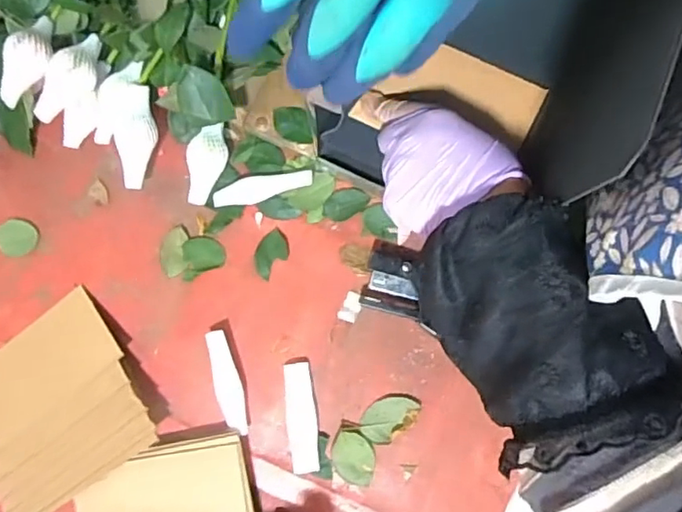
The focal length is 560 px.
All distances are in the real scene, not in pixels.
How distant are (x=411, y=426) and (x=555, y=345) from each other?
21.5cm

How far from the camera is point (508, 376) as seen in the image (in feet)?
0.959

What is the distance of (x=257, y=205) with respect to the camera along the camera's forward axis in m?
0.484

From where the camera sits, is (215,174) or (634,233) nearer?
(634,233)

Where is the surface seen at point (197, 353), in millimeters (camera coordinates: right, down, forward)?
(-124, 84, 478)

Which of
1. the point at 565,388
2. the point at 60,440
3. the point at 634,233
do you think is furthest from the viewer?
the point at 60,440

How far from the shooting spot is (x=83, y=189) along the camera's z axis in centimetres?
49.0

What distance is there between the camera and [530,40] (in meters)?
0.441

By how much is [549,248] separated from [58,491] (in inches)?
16.13

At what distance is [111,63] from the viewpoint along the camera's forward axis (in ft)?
1.567

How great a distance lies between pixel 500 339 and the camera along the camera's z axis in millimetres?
297

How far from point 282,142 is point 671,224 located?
1.074 feet

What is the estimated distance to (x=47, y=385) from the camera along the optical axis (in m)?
0.455

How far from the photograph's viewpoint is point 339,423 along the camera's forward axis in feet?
1.529

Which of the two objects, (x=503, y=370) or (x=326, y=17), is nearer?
(x=326, y=17)

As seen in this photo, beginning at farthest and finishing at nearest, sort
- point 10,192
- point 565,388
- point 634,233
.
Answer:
point 10,192
point 565,388
point 634,233

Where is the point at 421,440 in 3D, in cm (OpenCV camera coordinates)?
(6.7, 15.4, 46.5)

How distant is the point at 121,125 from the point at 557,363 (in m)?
0.377

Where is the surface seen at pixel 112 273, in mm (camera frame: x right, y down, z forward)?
(-200, 16, 484)

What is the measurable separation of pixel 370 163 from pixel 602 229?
205mm

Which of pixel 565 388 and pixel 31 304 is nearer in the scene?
pixel 565 388

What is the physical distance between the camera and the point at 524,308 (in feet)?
0.955

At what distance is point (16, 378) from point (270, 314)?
0.714ft
